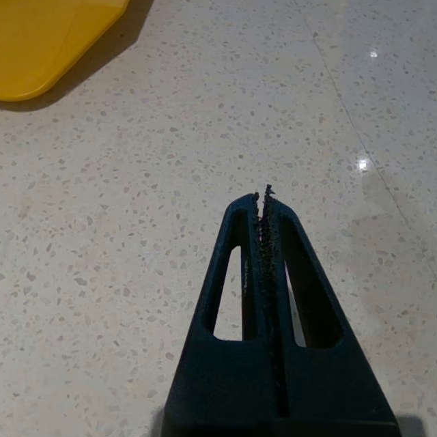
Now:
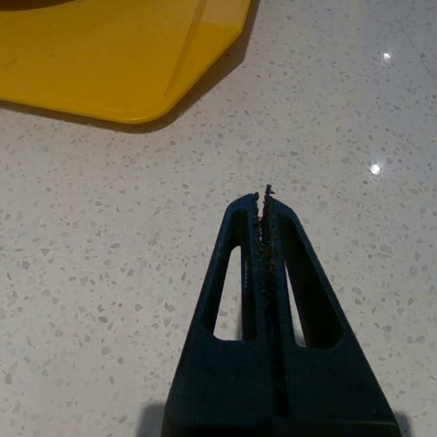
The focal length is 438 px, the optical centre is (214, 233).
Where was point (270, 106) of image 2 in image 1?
[156, 84]
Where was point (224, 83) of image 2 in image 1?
[113, 63]
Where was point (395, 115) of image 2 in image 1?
[279, 92]
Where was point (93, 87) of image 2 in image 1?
out of view
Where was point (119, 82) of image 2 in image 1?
[10, 62]
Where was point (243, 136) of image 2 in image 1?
[125, 114]
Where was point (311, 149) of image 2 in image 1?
[190, 126]
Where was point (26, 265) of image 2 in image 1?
out of view
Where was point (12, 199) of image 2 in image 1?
out of view
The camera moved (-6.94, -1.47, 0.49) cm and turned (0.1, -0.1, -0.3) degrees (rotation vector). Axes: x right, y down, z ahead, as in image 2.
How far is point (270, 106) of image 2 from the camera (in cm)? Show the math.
In image 1: (156, 84)
Lens distortion: small
Corrected for the turn = (156, 84) rotated by (-0.1, 0.1, 0.3) degrees = (158, 85)
Parallax in x = 158 − 270 = -112 px
Pixels from centre = 158 − 214 = -56 px
Depth = (focal length × move right − pixels from centre × move ahead) ÷ parallax = (438 × (-6.94) − (-56) × 0.49) ÷ (-112) = (-3039.72 − (-27.44)) ÷ (-112) = -3012.28 ÷ (-112) = 26.9 cm
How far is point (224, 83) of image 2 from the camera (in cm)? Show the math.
In image 1: (113, 63)
Lens distortion: small
Corrected for the turn = (113, 63) rotated by (-0.1, 0.1, 0.3) degrees = (115, 63)
Parallax in x = 115 − 224 = -109 px
Pixels from centre = 115 − 214 = -99 px
Depth = (focal length × move right − pixels from centre × move ahead) ÷ parallax = (438 × (-6.94) − (-99) × 0.49) ÷ (-109) = (-3039.72 − (-48.51)) ÷ (-109) = -2991.21 ÷ (-109) = 27.4 cm
